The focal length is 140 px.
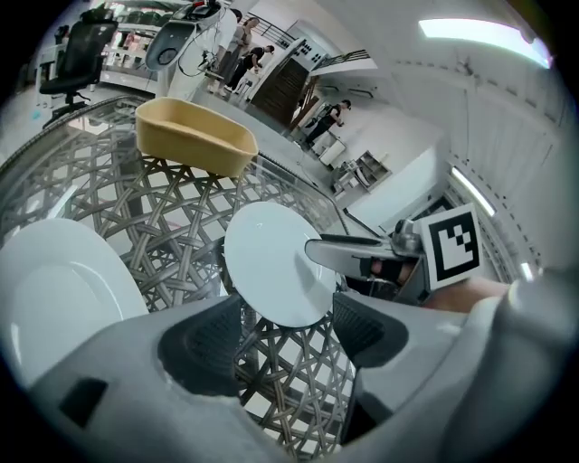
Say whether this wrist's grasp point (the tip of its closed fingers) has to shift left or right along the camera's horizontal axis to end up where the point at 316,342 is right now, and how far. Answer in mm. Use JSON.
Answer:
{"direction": "right", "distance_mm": 24}

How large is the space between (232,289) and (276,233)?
8.8cm

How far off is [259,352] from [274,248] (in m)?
0.116

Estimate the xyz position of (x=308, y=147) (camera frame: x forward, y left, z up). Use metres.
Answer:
(3.412, -0.550, 2.170)

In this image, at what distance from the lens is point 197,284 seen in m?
0.098

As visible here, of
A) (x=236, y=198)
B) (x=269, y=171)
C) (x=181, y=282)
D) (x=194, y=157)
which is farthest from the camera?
(x=269, y=171)

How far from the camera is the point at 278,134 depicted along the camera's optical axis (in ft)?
7.691

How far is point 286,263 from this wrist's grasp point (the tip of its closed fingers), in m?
0.060

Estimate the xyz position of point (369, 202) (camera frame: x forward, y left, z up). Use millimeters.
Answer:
(2715, -1770, 544)

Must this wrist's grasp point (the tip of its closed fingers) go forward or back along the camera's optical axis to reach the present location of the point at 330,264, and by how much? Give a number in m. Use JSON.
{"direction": "forward", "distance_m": 0.032}

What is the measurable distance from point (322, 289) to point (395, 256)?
0.105 metres

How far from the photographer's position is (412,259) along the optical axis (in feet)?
0.335

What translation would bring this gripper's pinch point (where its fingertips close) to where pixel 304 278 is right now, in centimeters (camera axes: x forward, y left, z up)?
(6.2, -1.2, -1.4)

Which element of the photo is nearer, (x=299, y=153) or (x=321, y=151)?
(x=299, y=153)

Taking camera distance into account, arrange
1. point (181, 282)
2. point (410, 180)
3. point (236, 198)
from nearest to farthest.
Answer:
point (181, 282) < point (236, 198) < point (410, 180)

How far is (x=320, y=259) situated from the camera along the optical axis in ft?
0.492

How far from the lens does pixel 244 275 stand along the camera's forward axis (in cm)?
12.5

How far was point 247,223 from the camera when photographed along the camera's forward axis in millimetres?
150

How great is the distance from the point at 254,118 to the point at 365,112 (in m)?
3.375

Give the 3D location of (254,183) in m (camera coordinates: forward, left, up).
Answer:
(0.228, 0.060, 0.076)

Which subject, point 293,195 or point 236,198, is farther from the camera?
point 293,195

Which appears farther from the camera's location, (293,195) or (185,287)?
(293,195)

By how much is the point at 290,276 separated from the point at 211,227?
0.108 meters

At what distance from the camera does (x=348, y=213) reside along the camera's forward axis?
2926mm

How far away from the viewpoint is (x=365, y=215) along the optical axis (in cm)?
307.8

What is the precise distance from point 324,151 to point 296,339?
13.368 feet

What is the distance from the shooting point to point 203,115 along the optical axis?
0.165 metres
